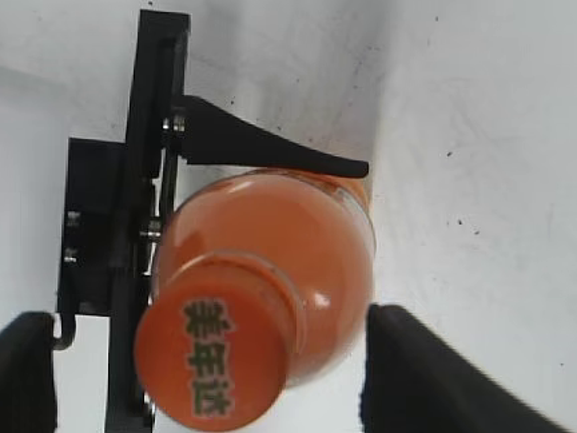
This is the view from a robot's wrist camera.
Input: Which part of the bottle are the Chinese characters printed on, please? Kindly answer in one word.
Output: Cap
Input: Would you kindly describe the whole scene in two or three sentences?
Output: An orange bottle is seen from above, with its orange cap towards the camera and Chinese characters printed on it. Black mechanical parts are beside it, and blurry dark gripper fingers appear at the lower edges. The pale surface in the background has small dark specks on it.
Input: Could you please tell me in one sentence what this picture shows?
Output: The picture shows an orange bottle with an orange cap, seen from above next to black mechanical parts on a pale surface.
